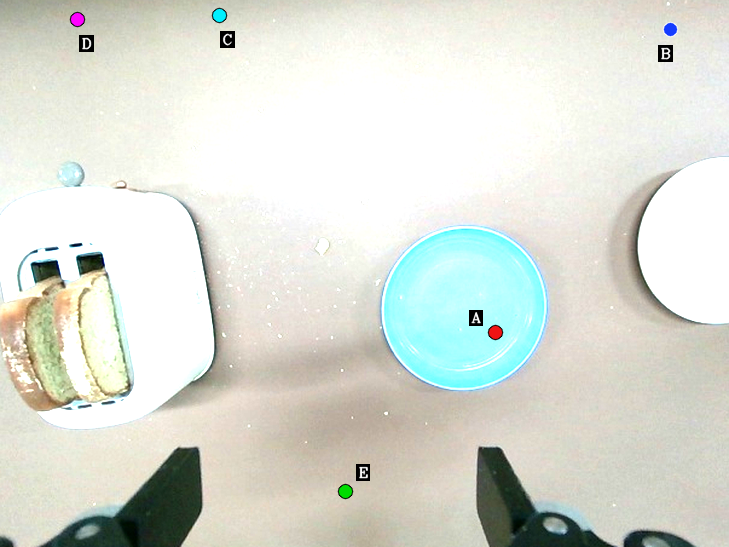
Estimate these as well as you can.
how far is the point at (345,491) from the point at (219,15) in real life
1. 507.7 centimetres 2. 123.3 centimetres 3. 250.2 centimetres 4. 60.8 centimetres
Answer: 4
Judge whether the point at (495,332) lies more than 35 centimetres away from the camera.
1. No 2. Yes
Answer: 2
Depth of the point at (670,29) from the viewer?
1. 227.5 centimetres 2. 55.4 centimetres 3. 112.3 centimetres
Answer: 2
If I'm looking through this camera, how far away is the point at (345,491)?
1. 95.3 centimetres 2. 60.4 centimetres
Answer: 2
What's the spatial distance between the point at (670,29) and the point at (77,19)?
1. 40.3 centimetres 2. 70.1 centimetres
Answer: 2
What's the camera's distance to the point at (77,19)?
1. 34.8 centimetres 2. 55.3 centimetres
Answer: 2
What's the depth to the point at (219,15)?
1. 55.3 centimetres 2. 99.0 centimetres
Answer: 1
